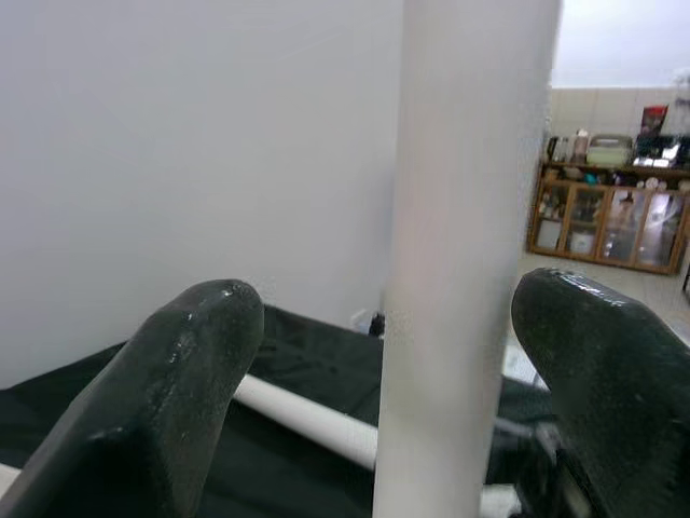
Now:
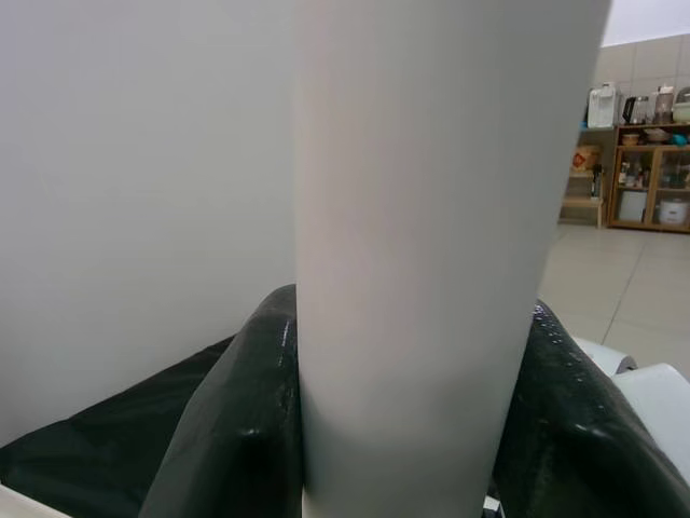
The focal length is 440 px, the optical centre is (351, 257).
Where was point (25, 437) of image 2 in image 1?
out of view
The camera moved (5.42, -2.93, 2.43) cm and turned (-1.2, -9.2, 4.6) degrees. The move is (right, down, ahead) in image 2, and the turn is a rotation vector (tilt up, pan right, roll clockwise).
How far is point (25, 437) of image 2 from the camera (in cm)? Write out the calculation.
Same point in image 1: out of view, so can't triangulate
Depth ≈ 51.3 cm
